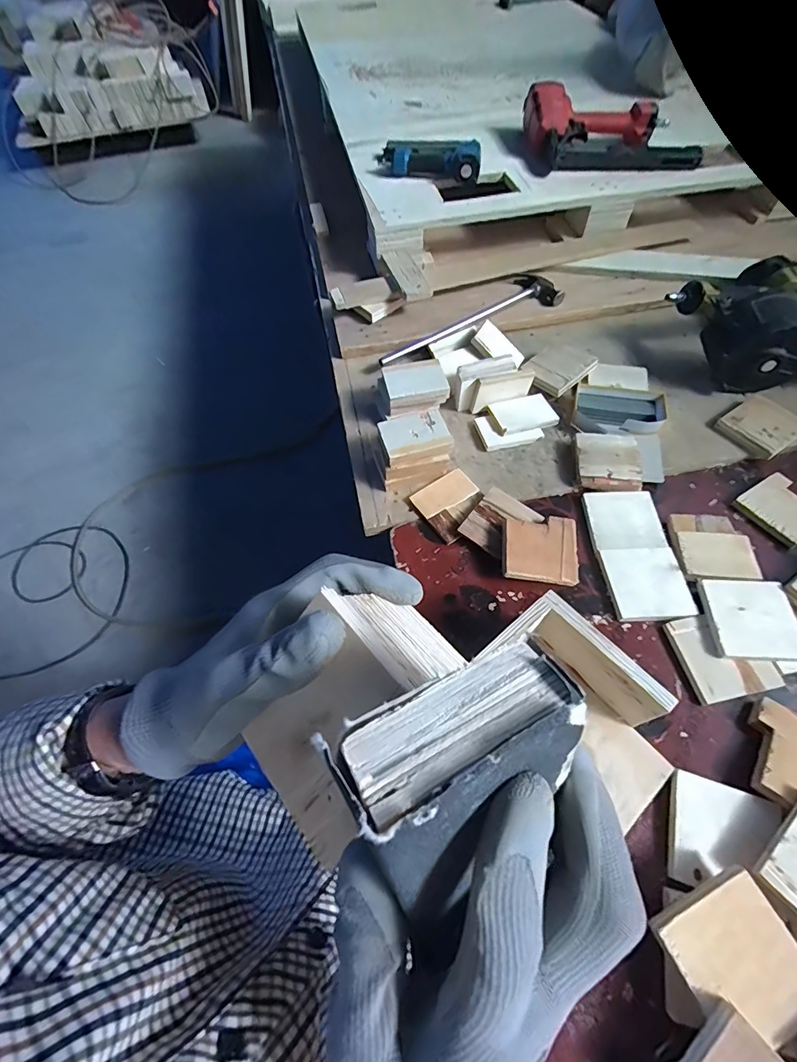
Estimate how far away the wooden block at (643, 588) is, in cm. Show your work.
Edge pixels: (599, 553), (698, 612)
Actual size parallel to the image plane ≈ 14.0 cm
Size in pixels = sqrt((698 - 599)^2 + (612 - 553)^2) = 115 px
Focal length ≈ 450 px
Distance = focal length * actual size / size in pixels = 450 * 14.0 / 115 = 54.8 cm
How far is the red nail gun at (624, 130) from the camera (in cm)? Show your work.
Edge pixels: (528, 147), (702, 147)
Actual size parallel to the image plane ≈ 34.9 cm
Size in pixels = 702 - 528 = 174 px
Distance = focal length * actual size / size in pixels = 450 * 34.9 / 174 = 90.3 cm
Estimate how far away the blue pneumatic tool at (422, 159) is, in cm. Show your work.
Edge pixels: (377, 161), (481, 161)
Actual size parallel to the image plane ≈ 20.9 cm
Size in pixels = 481 - 377 = 104 px
Distance = focal length * actual size / size in pixels = 450 * 20.9 / 104 = 90.4 cm
